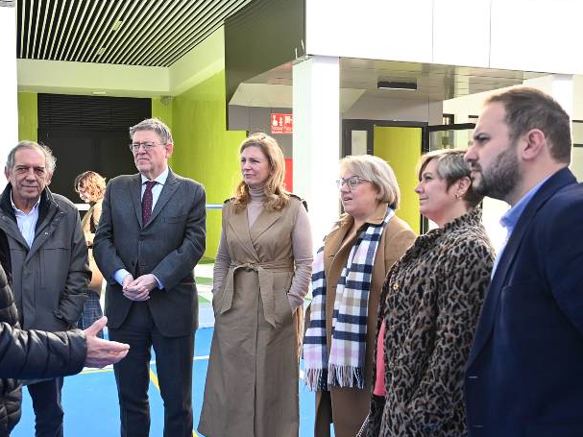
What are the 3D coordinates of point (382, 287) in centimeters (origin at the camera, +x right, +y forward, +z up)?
(34, 219, -26)

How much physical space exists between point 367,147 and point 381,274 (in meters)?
6.76

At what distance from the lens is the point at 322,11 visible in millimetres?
6295

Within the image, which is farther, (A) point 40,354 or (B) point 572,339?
(A) point 40,354

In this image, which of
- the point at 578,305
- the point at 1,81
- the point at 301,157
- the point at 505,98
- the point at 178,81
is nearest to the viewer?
the point at 578,305

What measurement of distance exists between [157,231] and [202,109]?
29.6 ft

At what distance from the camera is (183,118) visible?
12.8m

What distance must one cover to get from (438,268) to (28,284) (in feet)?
6.43

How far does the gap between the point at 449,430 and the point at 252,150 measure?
60.5 inches

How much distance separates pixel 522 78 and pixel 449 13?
1.68 metres

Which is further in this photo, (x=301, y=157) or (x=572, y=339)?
(x=301, y=157)

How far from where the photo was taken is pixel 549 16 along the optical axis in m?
7.49

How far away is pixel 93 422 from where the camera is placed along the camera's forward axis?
3.81 metres

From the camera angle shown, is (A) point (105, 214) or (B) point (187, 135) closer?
(A) point (105, 214)

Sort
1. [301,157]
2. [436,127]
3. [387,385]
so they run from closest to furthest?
[387,385], [301,157], [436,127]

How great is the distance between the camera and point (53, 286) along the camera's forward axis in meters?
2.79

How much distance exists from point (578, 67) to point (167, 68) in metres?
8.00

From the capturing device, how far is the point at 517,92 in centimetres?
142

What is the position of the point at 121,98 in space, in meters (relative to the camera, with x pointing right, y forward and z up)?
(-3.97, 13.59, 2.80)

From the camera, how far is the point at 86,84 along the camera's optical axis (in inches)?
463

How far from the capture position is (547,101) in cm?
139

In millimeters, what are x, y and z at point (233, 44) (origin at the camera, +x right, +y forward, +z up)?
(-789, 8031, 2368)

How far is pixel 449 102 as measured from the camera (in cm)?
1163
